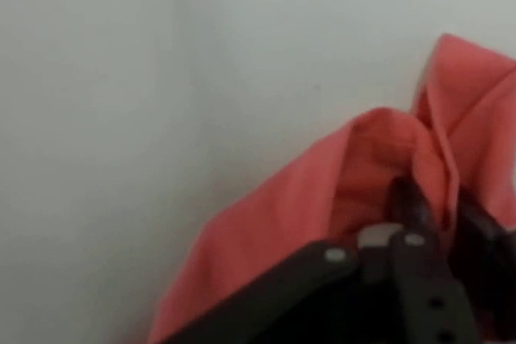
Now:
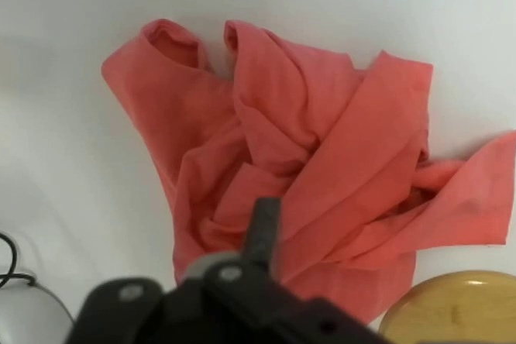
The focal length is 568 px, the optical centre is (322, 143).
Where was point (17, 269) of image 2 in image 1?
out of view
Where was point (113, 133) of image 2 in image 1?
out of view
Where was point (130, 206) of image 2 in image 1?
out of view
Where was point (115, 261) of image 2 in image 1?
out of view
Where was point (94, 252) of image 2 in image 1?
out of view
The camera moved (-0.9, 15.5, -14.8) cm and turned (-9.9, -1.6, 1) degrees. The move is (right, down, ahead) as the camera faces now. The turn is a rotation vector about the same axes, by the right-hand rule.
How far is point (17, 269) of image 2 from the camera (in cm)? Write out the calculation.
In image 1: out of view, so can't triangulate
Depth by eye: about 51.0 cm
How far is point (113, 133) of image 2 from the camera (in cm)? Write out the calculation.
In image 1: out of view, so can't triangulate
Depth by eye: about 43.8 cm
